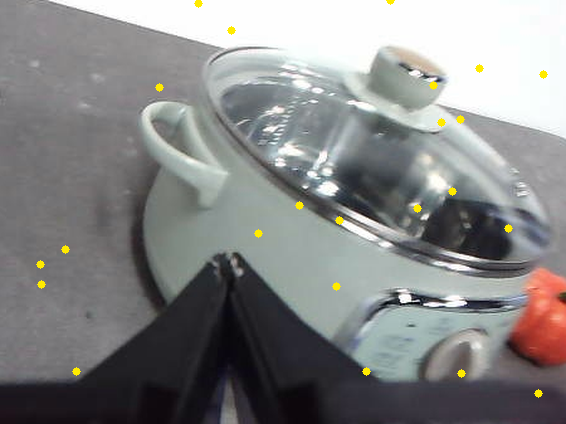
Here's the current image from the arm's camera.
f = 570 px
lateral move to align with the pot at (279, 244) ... right 1.1 in
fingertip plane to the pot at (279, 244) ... 5.5 in
